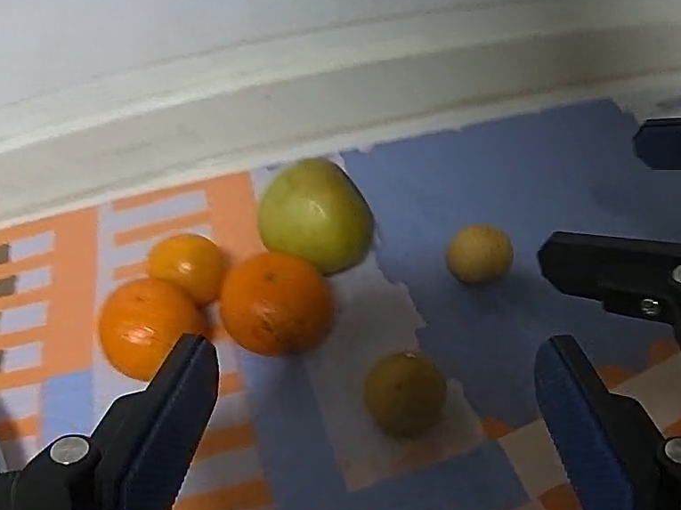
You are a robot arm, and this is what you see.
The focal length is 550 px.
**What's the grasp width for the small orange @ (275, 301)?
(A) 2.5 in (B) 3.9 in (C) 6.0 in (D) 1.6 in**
(D)

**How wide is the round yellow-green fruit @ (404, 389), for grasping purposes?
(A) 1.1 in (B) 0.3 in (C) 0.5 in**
(A)

